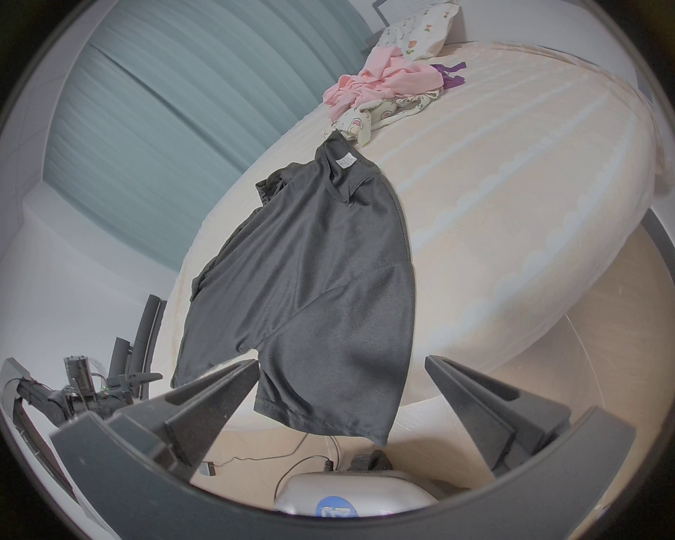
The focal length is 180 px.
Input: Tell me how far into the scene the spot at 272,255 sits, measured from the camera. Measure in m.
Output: 0.270 m
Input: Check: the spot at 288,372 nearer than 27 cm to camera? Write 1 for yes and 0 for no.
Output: 1
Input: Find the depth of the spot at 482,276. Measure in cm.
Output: 10.6 cm
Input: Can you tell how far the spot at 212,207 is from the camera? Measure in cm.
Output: 158.7 cm
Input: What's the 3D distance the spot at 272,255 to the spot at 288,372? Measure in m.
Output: 0.174 m
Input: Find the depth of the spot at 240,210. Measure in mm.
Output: 570 mm
